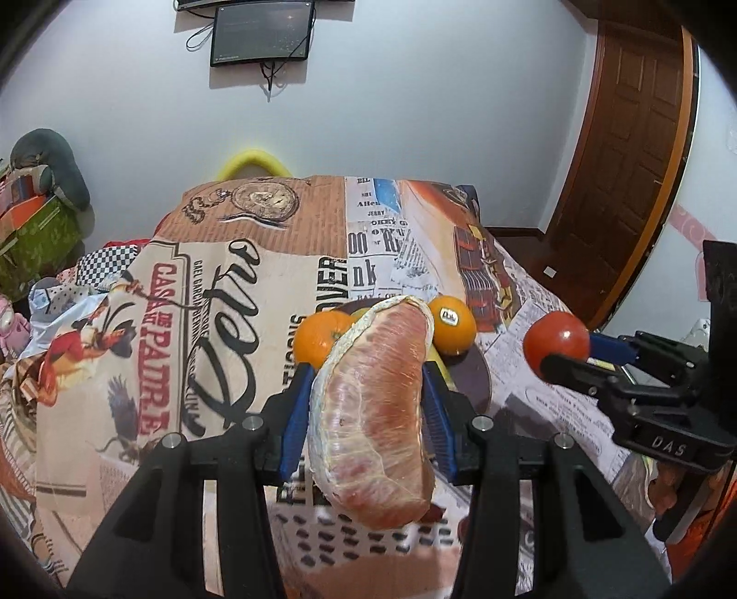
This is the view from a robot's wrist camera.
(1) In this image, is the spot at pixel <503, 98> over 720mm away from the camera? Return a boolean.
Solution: true
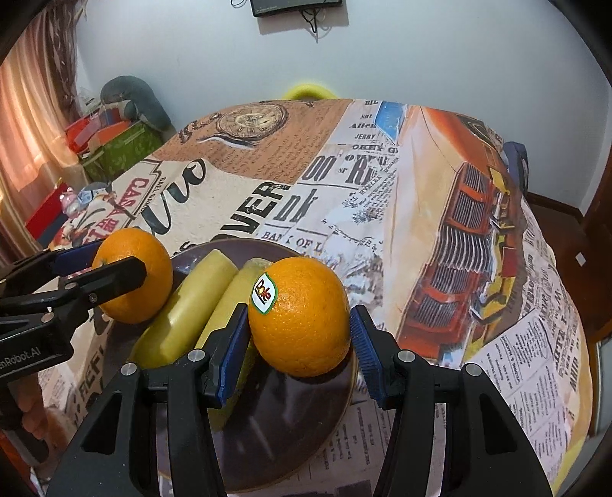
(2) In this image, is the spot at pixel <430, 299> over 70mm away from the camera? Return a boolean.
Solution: true
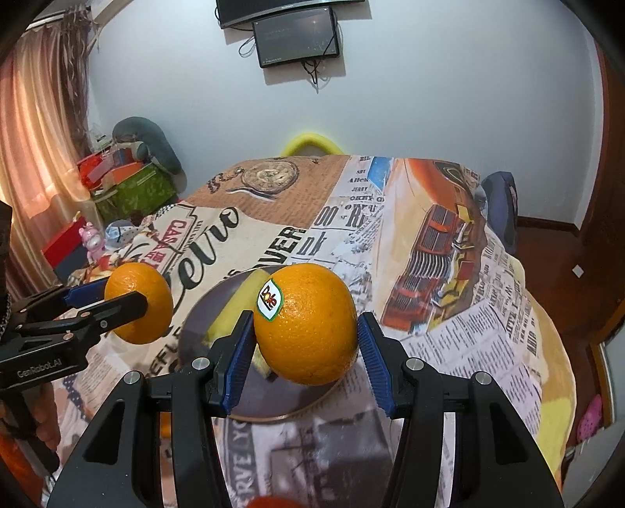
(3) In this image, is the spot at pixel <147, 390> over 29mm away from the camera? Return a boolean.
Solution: true
